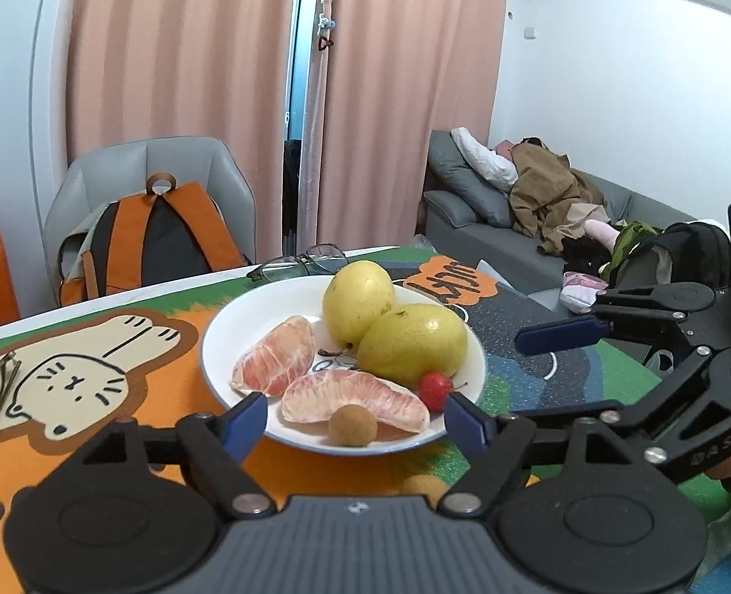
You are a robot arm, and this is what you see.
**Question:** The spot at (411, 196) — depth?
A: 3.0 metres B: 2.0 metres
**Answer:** B

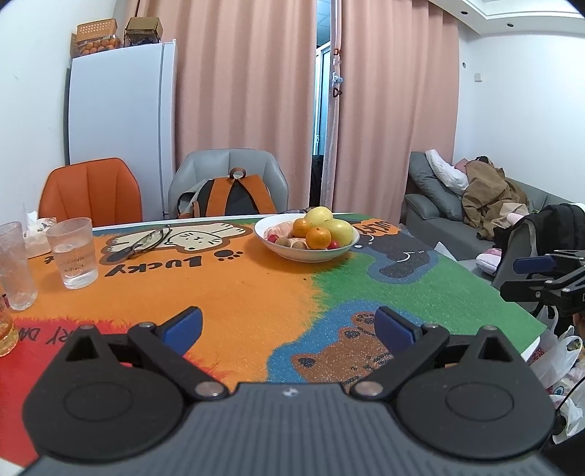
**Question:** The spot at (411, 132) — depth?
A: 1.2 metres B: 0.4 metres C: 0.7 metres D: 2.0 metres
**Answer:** D

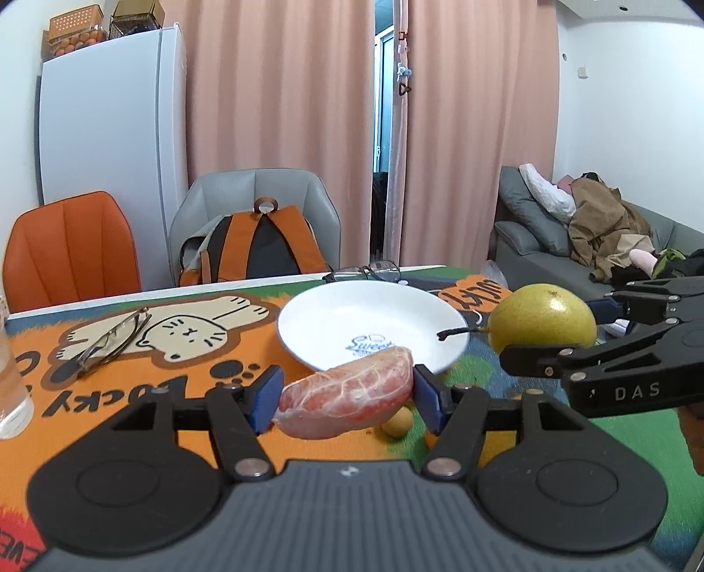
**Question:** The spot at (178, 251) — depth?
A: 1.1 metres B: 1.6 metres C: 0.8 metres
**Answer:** C

